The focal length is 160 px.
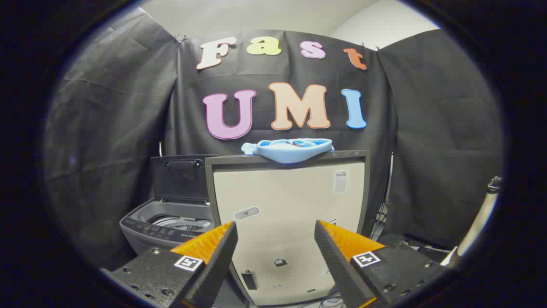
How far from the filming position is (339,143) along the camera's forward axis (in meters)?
0.89

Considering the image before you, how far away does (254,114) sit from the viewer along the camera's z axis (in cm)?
86.4

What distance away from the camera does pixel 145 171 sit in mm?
559

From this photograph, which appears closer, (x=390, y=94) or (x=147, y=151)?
(x=147, y=151)

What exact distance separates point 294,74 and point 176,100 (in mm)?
751

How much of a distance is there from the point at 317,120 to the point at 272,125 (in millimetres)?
265

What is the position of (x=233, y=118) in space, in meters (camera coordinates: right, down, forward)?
(-0.232, -0.236, 0.870)

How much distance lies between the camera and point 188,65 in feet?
2.66

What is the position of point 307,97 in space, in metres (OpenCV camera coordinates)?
(0.200, -0.383, 0.862)

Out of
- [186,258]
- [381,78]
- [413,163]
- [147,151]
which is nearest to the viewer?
[186,258]

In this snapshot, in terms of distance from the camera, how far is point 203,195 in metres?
0.63

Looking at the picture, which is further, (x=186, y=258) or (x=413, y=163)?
(x=413, y=163)

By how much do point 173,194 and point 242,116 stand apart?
0.60 m

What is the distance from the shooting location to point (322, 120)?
0.87 metres

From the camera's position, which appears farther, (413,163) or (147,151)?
(413,163)

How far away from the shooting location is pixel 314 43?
87.5 cm

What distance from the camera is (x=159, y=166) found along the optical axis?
622mm

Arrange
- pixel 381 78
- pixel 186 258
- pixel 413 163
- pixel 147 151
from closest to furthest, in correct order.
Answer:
1. pixel 186 258
2. pixel 147 151
3. pixel 413 163
4. pixel 381 78

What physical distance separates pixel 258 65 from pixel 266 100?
29.4 cm

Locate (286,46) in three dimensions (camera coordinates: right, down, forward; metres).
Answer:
(0.080, -0.862, 0.858)

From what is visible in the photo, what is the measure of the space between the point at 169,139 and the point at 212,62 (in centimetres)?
64.6

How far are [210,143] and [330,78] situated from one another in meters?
0.88

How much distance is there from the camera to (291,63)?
2.829 ft
